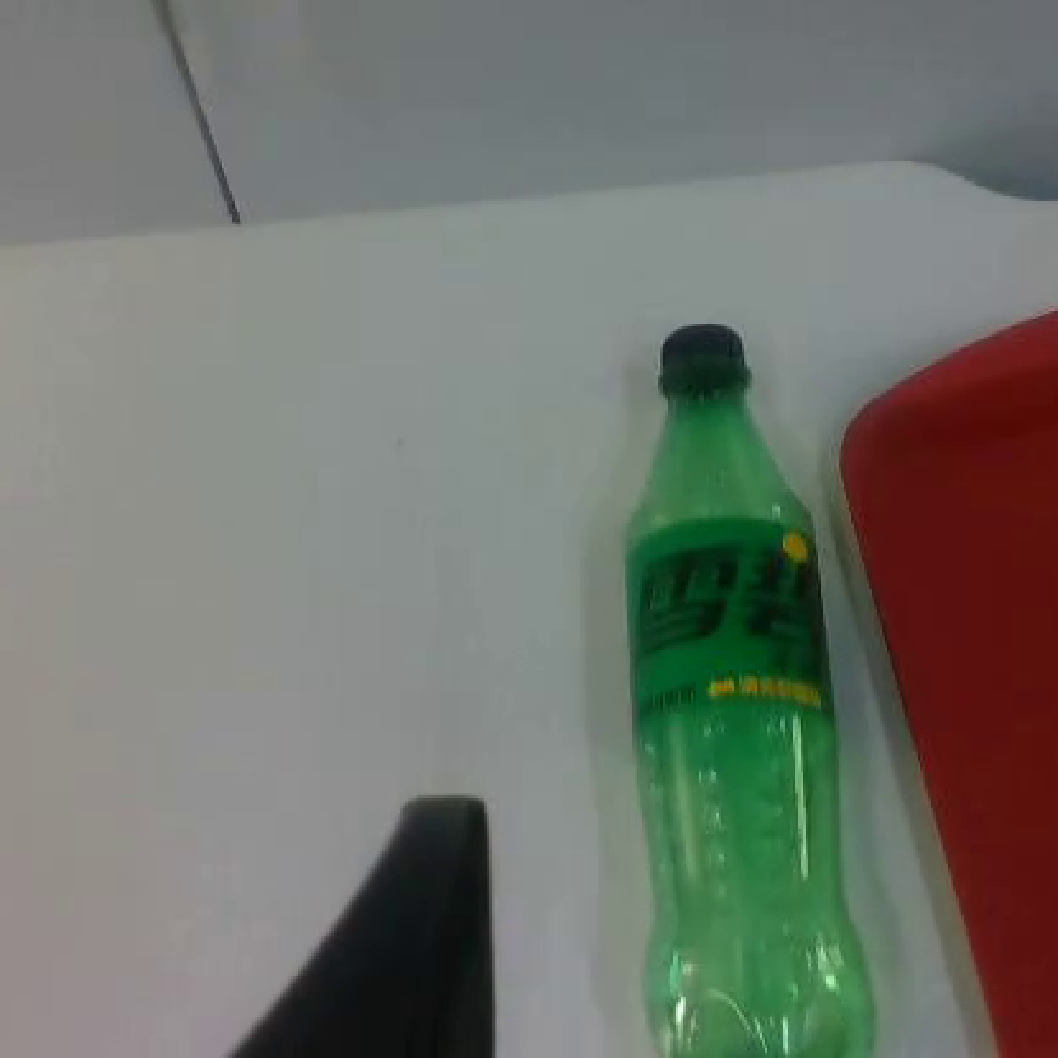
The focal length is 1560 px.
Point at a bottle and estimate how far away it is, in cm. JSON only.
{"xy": [758, 975], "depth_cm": 41.3}
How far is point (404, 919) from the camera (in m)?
0.091
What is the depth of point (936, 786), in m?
0.472
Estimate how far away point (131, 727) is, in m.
0.507
